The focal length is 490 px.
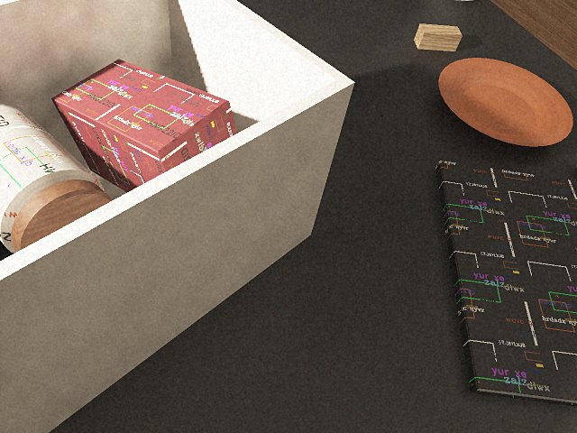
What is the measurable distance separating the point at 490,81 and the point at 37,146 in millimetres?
549

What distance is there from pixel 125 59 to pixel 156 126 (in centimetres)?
14.0

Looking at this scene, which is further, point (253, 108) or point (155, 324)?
point (253, 108)

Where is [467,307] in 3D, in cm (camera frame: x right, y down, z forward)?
(15.0, 7.6, 41.0)

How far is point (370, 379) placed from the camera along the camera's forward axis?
1.221ft

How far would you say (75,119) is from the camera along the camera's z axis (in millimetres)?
350

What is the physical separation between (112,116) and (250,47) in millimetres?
113

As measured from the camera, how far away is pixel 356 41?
0.66 m

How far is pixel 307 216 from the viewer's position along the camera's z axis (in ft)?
1.36

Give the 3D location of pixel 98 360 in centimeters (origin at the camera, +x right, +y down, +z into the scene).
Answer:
(-11.9, 9.0, 30.7)

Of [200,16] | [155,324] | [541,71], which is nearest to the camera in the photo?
[155,324]

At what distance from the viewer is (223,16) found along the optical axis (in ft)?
1.20

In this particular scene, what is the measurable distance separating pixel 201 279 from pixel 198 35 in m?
0.20

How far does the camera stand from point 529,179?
518 mm

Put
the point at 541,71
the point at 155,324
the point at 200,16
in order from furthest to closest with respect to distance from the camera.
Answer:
1. the point at 541,71
2. the point at 200,16
3. the point at 155,324

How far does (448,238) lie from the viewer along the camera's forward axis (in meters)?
0.46

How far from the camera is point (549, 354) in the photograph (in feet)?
1.29

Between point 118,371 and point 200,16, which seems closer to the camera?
point 118,371

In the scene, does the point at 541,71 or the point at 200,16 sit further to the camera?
the point at 541,71

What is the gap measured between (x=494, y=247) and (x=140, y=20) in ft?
1.22

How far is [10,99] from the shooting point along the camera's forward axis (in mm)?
364

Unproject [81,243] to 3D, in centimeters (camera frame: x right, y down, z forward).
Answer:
(-9.4, 1.2, 22.3)

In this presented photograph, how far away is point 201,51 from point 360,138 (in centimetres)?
20.7
